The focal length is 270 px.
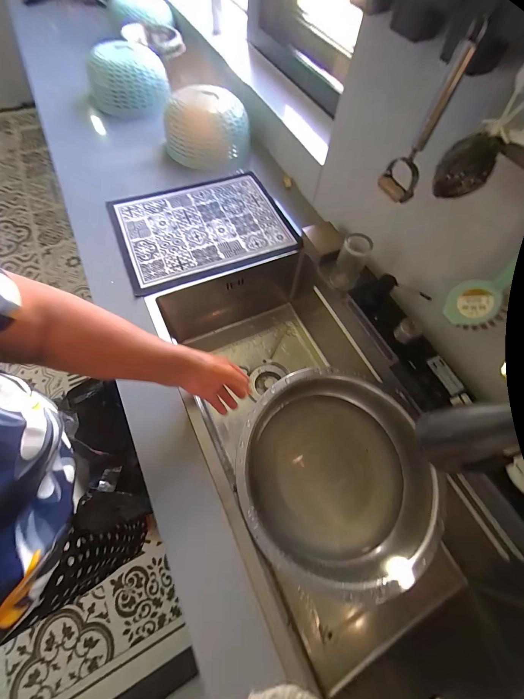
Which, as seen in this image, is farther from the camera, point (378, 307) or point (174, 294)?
point (174, 294)

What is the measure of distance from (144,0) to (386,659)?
1.92 metres

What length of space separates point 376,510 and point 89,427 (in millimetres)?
593

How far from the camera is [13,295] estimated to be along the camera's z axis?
0.26 metres

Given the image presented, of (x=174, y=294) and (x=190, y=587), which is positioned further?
(x=174, y=294)

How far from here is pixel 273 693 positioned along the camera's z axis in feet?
1.02

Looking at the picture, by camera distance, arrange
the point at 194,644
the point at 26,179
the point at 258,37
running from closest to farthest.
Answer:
the point at 194,644 → the point at 258,37 → the point at 26,179

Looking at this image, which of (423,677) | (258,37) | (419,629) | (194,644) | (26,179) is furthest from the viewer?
(26,179)

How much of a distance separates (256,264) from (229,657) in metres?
0.63

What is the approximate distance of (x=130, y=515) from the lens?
1.557ft

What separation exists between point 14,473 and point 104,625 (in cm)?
112.2

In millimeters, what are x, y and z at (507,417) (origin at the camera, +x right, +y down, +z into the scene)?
(167, 46, 186)

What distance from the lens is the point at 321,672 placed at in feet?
1.54

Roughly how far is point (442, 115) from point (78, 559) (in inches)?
34.03

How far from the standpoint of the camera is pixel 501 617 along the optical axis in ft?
1.46

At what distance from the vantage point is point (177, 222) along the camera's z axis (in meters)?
0.65

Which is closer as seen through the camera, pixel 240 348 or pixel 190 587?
pixel 190 587

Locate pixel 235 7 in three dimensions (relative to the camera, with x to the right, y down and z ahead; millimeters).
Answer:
(-94, -1203, 961)

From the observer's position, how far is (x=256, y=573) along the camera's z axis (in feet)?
1.23

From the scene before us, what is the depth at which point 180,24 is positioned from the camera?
3.241 ft

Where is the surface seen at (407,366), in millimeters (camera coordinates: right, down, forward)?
(256, 30, 482)

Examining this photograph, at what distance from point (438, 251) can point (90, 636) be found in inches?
59.31

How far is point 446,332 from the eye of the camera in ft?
1.84
